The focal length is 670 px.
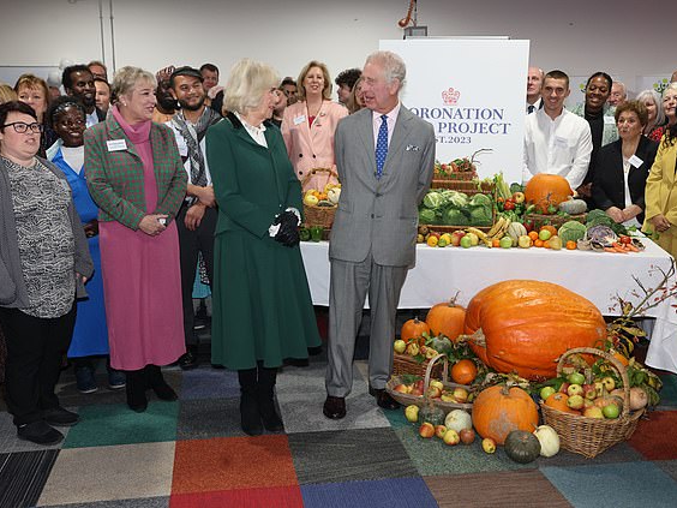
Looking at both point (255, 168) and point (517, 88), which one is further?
point (517, 88)

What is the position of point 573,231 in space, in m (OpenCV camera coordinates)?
(1.29, -0.13, 3.69)

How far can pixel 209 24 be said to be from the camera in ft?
30.9

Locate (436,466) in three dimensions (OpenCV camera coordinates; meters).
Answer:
(0.42, 0.90, 2.84)

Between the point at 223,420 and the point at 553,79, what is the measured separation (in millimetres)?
3271

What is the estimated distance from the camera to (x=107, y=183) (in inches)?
120

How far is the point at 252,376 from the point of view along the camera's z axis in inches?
121

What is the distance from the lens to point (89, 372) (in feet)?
11.9

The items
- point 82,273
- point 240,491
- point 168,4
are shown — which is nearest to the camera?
point 240,491

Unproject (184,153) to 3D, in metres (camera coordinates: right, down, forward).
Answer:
(-0.90, -0.59, 3.85)

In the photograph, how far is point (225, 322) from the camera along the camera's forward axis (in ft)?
9.67

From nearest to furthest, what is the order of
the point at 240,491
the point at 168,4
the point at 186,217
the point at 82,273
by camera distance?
the point at 240,491 < the point at 82,273 < the point at 186,217 < the point at 168,4

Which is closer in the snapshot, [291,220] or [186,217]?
[291,220]

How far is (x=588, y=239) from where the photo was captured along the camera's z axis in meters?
3.69

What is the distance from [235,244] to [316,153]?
205cm

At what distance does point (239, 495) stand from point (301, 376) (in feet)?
4.24

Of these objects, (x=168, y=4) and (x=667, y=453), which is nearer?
(x=667, y=453)

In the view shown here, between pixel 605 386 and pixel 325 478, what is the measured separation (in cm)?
131

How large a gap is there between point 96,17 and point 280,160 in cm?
755

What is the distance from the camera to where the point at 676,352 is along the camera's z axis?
3.54m

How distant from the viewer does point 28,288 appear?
2.78 meters

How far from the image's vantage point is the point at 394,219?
3.06 metres

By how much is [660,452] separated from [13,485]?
9.09 ft
